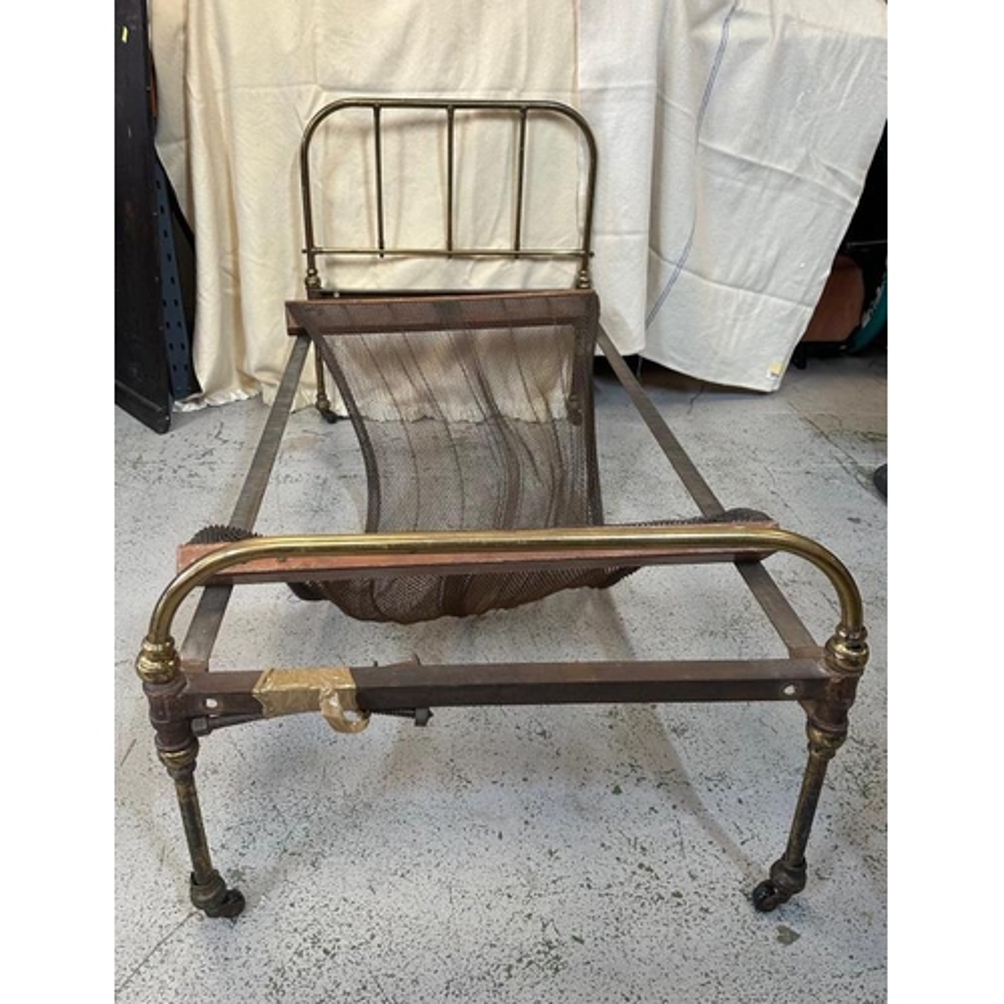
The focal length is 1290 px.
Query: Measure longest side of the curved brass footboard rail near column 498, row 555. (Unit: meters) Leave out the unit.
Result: 0.92
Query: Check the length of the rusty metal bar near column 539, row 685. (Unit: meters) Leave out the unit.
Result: 0.82
